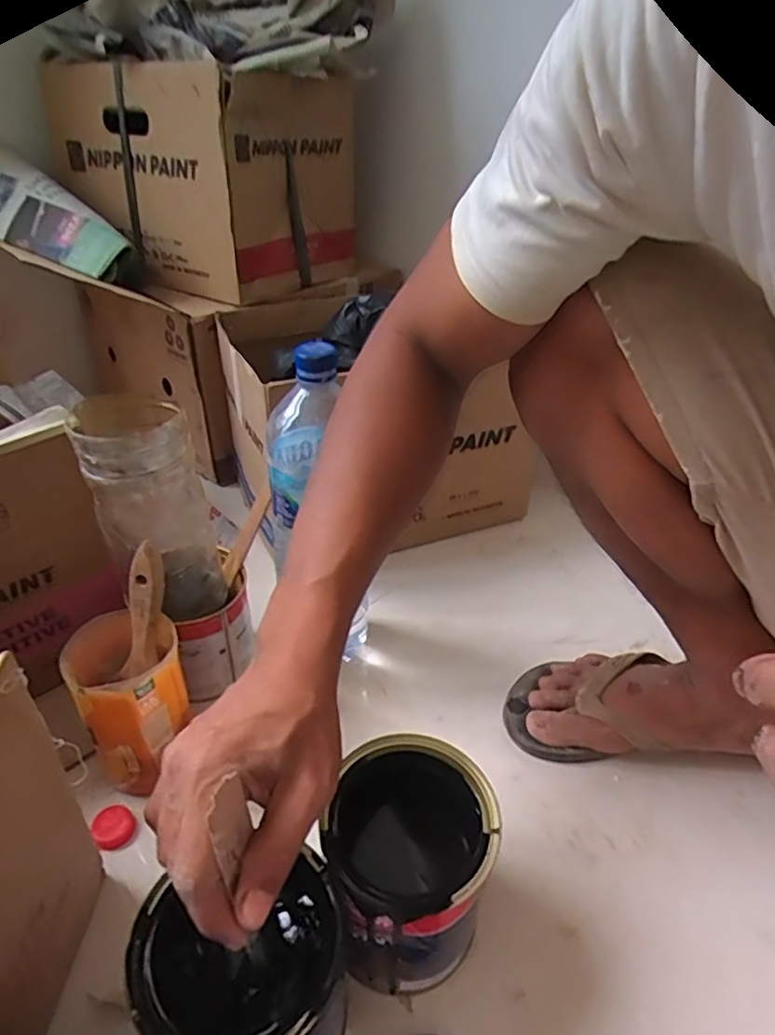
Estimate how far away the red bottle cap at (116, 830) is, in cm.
47.7
